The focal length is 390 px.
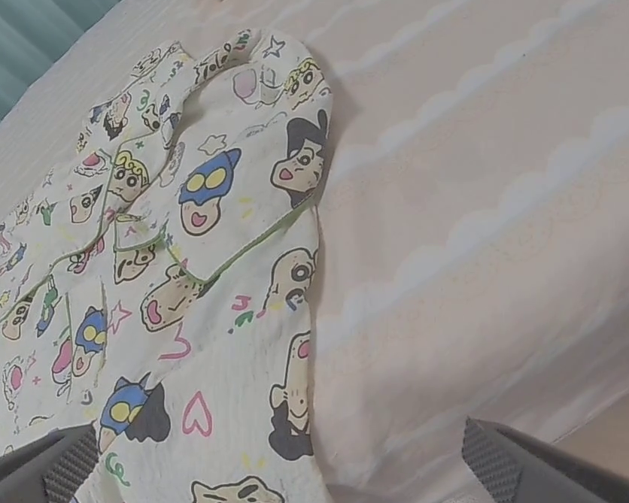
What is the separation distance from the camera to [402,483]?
0.199 metres

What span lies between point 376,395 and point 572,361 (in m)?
0.094

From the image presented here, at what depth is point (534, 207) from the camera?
16.2cm

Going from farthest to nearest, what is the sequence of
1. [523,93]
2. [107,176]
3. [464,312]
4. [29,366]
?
[107,176]
[29,366]
[523,93]
[464,312]

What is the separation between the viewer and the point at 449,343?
0.526ft

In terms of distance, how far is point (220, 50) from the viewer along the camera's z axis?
0.958ft

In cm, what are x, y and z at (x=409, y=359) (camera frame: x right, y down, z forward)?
(4.1, 4.6, 16.4)

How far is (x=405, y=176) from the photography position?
0.200 meters

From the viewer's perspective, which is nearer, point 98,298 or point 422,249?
point 422,249

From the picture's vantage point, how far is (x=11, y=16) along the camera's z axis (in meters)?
1.106

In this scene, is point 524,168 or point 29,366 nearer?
point 524,168

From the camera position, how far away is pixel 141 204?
0.296 m

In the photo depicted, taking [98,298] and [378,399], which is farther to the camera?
[98,298]

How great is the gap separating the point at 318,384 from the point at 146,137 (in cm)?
26.1

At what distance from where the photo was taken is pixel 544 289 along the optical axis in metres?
0.151

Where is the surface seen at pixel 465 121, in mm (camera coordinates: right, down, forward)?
(82, -69, 198)

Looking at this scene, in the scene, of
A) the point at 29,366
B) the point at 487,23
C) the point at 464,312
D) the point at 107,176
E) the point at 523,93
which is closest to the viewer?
the point at 464,312

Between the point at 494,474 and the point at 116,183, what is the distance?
1.041 ft

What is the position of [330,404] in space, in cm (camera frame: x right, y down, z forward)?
(0.8, 6.8, 16.8)

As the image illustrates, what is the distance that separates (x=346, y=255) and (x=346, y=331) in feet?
0.126

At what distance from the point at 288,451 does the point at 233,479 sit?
1.35 inches

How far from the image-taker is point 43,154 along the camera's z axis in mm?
539

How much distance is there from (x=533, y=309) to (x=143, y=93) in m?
0.375
